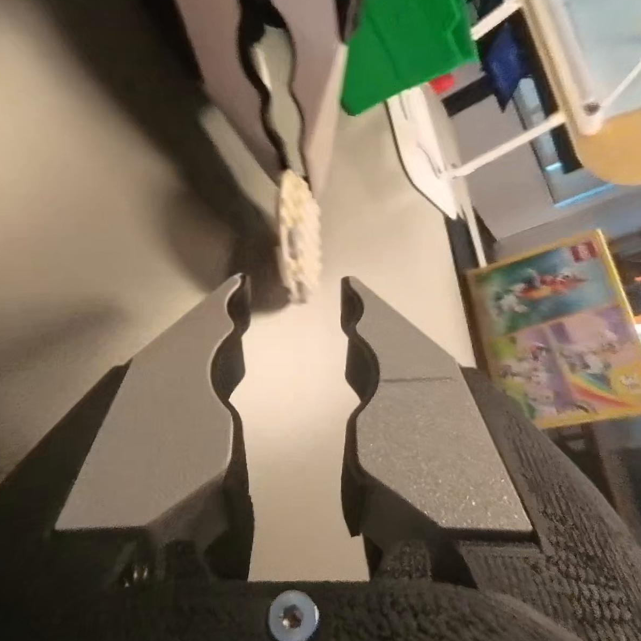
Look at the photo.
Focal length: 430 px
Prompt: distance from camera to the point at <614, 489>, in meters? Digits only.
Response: 1.949

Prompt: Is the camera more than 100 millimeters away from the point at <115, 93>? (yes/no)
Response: yes

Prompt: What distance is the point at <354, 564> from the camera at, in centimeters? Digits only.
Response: 20.3

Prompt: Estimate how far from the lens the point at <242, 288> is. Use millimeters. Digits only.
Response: 124

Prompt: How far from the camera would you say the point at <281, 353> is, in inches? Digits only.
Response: 7.9

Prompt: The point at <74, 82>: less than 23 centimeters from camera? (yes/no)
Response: yes

